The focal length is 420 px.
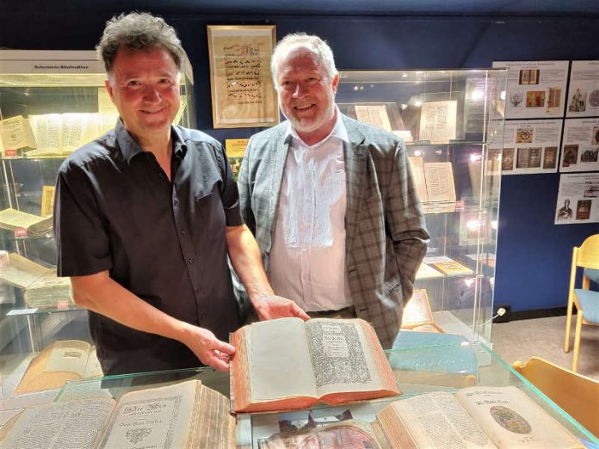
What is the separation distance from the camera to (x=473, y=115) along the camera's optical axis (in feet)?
8.43

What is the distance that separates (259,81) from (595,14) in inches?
110

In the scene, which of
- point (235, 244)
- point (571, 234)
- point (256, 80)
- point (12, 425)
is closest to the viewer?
point (12, 425)

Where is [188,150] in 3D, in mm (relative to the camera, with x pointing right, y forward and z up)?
(-389, 1485, 262)

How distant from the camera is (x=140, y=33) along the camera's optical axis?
1235 millimetres

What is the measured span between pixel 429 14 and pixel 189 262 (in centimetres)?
270

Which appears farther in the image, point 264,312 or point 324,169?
point 324,169

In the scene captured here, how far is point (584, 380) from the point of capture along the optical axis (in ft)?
4.42

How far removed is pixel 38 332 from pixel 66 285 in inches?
18.6

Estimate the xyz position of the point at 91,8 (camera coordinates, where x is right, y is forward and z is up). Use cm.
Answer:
(-132, 268, 137)

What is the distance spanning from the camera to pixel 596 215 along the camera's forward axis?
155 inches

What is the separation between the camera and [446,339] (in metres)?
2.55

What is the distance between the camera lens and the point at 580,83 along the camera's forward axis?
362cm

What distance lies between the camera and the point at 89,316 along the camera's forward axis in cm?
151

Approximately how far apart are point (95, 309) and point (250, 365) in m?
0.59

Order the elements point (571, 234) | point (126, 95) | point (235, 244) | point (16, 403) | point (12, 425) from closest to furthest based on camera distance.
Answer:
point (12, 425), point (126, 95), point (235, 244), point (16, 403), point (571, 234)

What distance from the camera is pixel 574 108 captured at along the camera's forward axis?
3682mm

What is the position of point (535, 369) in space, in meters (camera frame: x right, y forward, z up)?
(0.82, 1.47, -0.51)

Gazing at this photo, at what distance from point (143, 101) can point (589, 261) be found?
3442mm

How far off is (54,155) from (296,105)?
4.17ft

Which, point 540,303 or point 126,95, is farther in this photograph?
point 540,303

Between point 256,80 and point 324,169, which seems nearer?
point 324,169

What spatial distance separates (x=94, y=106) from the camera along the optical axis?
214 cm
